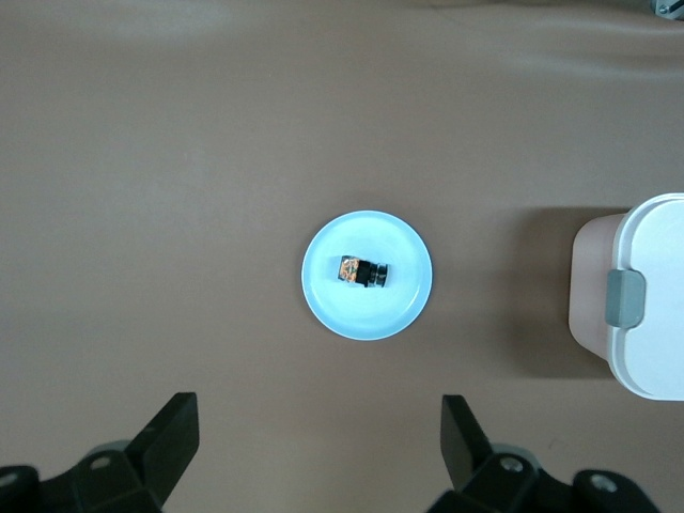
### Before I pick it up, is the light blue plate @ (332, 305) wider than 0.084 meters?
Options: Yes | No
Yes

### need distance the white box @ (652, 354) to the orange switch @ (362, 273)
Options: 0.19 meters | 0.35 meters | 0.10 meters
0.35 meters

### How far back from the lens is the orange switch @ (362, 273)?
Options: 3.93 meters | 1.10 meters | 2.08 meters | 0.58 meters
0.58 meters

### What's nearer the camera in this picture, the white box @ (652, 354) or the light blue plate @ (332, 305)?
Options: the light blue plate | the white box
the white box

